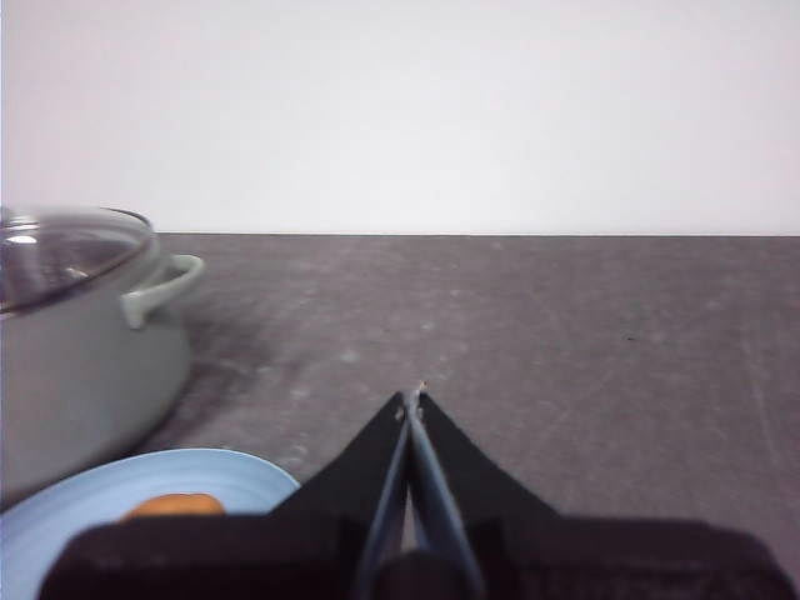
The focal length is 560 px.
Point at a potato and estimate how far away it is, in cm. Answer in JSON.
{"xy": [176, 504], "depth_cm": 27.6}
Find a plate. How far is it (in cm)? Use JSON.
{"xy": [74, 511], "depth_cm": 33.2}
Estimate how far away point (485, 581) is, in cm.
6.6
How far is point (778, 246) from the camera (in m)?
0.69
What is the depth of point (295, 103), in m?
0.77
